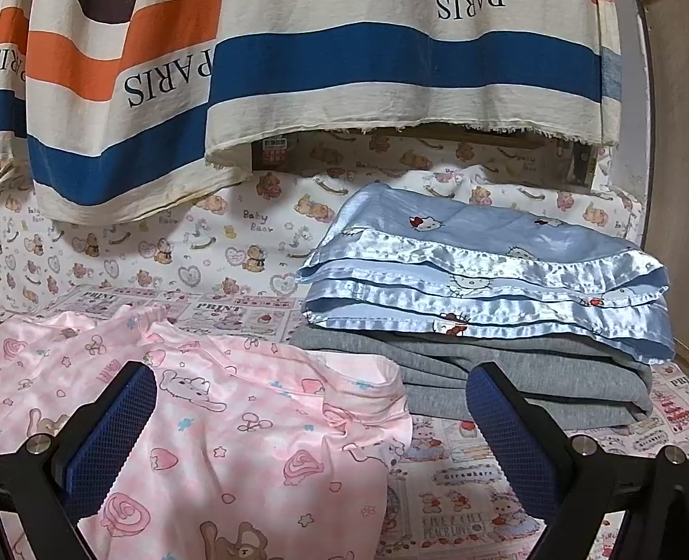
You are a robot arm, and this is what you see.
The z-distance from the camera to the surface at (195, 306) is 410 millimetres.
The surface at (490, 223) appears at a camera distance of 320 millimetres.
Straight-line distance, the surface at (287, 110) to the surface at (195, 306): 242 millimetres.
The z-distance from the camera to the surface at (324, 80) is 337 millimetres.
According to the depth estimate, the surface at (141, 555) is 116 millimetres from the camera.
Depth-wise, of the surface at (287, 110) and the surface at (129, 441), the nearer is the surface at (129, 441).
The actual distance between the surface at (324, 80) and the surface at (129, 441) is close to 355 millimetres.
